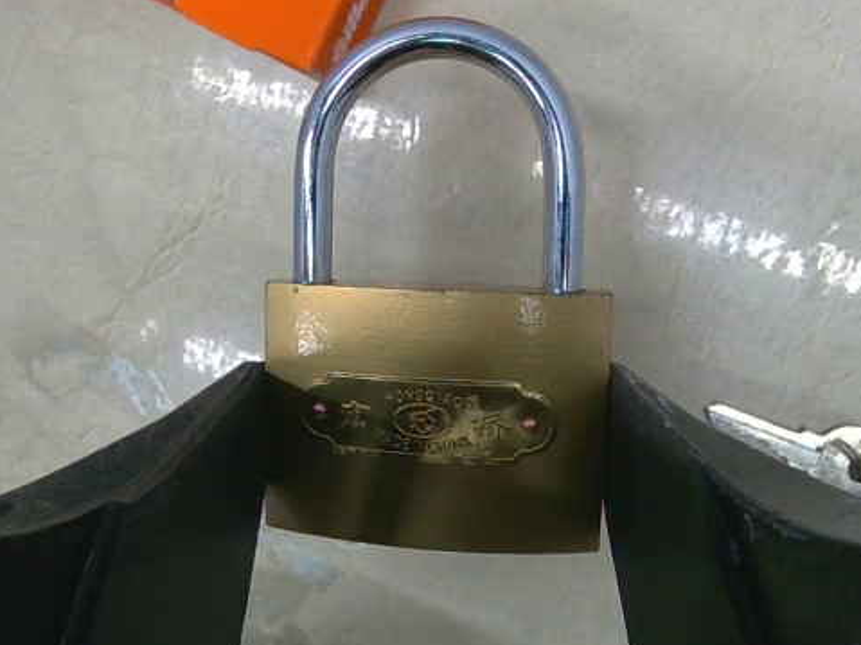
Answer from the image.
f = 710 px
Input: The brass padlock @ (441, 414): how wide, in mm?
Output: approximately 58 mm
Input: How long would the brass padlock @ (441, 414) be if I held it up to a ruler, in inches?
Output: approximately 3.8 in
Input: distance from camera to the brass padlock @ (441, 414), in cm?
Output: approximately 12.7 cm
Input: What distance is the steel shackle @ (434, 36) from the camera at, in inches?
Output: approximately 5.1 in
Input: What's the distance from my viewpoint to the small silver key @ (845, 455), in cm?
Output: approximately 17.2 cm
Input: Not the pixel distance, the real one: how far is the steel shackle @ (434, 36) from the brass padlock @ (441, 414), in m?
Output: approximately 0.069 m
